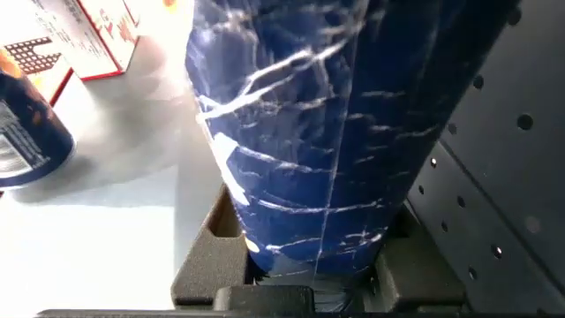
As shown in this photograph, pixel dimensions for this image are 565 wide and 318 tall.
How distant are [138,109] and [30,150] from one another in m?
0.09

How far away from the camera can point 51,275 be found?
177 mm

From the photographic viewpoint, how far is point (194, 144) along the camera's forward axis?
0.24m

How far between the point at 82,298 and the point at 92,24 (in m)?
0.24

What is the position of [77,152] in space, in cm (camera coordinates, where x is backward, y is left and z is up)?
(-24.4, 17.4, 0.5)

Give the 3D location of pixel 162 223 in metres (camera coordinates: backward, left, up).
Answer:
(-0.195, 0.080, -0.044)

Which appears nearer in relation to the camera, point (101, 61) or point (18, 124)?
point (18, 124)

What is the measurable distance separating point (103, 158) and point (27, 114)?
0.192 feet

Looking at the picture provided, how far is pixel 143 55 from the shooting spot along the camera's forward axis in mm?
340

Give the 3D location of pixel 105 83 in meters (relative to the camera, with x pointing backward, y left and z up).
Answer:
(-0.307, 0.188, 0.080)

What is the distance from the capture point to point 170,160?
230 millimetres

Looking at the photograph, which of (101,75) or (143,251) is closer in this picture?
(143,251)

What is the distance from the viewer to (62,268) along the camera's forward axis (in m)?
0.18

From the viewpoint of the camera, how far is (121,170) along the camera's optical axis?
0.23 meters

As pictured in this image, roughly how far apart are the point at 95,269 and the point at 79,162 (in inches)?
3.99

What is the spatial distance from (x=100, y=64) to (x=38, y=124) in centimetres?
12.7

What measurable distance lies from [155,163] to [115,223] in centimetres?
5.3

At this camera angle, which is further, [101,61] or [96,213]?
[101,61]

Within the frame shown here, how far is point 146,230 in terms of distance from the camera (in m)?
0.19

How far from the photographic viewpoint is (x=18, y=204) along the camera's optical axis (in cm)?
21.5

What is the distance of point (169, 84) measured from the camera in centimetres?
29.7
